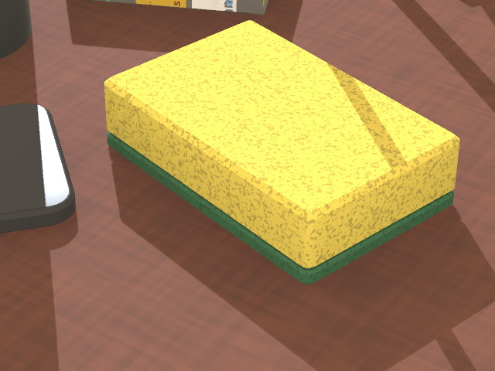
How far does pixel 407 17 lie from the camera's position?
0.62m

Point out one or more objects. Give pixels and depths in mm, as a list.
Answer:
- sponge (281, 148): 483 mm

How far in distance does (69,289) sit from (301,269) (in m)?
0.08

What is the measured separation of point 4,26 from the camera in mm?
584

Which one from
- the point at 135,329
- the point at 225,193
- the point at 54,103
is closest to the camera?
the point at 135,329

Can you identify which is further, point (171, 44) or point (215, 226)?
point (171, 44)

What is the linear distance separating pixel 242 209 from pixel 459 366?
0.09 metres

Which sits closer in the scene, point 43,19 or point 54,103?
point 54,103

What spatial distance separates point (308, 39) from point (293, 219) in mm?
166

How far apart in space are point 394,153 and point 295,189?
0.04m

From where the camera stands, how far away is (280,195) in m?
0.46

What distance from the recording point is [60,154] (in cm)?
51.8

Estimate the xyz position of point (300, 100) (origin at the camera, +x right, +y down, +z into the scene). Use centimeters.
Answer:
(1.9, -3.1, 50.9)

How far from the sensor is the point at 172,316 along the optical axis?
0.46 metres

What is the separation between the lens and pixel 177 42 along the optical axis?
0.60 meters

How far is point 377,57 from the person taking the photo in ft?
1.95

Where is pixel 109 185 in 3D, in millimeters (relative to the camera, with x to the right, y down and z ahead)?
(-51, 0, 516)

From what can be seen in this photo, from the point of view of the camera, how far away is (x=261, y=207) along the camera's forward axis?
47.0 cm
